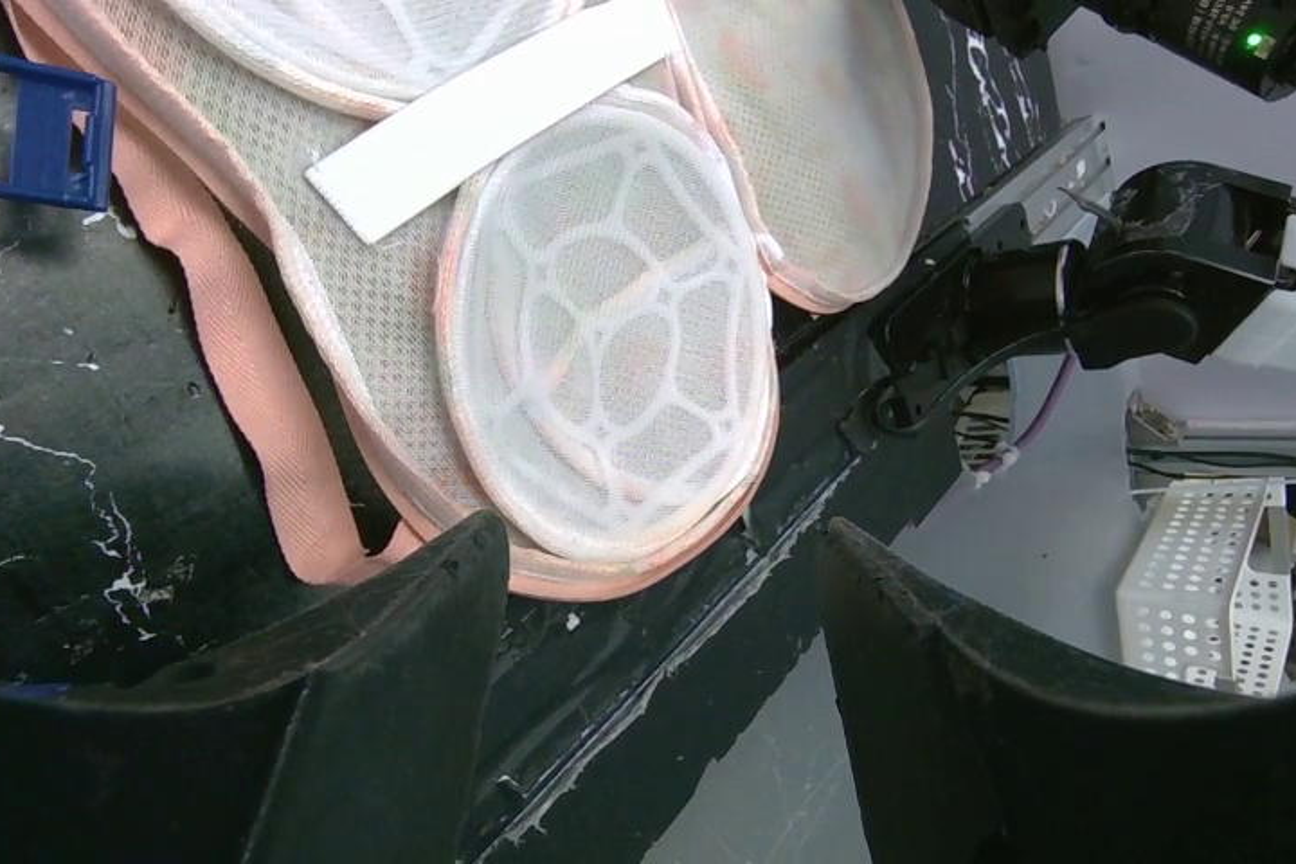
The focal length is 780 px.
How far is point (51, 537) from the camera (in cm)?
16.8
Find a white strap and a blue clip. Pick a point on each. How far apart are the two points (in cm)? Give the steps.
White strap: at (396, 170), depth ≈ 19.0 cm
Blue clip: at (58, 90), depth ≈ 14.8 cm
Offset across the image ≈ 5.1 cm
Depth offset = 19.0 - 14.8 = 4.2 cm
Total distance = sqrt(offset across the image^2 + depth offset^2) = sqrt(5.1^2 + 4.2^2) = 6.6 cm
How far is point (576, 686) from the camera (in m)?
0.268
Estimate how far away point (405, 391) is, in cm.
19.6
